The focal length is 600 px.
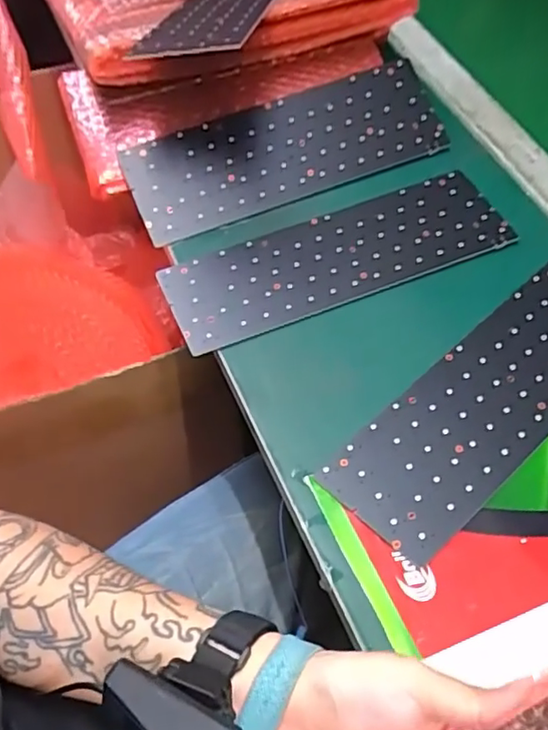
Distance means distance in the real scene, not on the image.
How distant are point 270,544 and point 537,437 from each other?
0.260 meters

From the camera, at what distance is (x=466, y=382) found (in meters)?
0.445

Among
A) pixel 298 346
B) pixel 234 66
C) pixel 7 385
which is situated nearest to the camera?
pixel 298 346

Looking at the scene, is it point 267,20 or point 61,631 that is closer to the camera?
point 61,631

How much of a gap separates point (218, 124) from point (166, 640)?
45.6 centimetres

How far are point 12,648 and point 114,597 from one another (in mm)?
64

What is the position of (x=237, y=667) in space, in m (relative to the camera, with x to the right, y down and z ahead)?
(-0.018, 0.150, 0.272)

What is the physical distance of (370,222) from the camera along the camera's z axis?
1.787 ft

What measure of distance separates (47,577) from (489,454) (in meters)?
0.292

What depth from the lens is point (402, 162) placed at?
0.599m

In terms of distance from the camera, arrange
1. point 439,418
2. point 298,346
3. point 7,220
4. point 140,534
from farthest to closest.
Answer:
point 7,220
point 140,534
point 298,346
point 439,418

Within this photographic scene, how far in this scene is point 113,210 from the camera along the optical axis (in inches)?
45.38

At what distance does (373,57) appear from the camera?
665 millimetres

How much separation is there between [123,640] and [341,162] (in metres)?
0.456

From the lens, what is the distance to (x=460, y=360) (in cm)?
45.7

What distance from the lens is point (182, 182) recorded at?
22.26 inches

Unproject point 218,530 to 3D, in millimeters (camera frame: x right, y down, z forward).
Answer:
(-53, 158, 545)

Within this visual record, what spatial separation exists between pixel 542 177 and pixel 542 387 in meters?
0.228

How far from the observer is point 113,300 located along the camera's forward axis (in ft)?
3.096

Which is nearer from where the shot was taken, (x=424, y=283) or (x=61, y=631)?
(x=61, y=631)

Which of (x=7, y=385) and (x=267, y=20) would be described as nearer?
(x=267, y=20)

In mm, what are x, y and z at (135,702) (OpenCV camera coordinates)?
(-64, 154, 247)

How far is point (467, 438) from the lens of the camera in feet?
1.359
